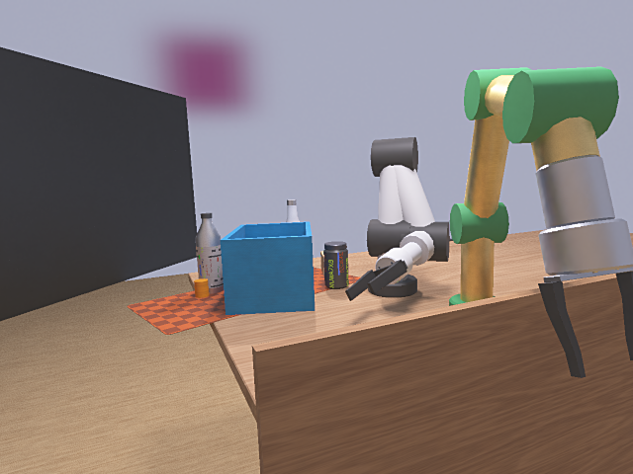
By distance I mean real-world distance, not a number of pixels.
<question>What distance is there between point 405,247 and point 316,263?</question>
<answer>~561 mm</answer>
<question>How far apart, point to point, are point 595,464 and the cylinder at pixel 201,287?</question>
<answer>~915 mm</answer>
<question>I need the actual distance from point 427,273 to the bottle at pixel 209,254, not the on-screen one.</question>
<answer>~639 mm</answer>
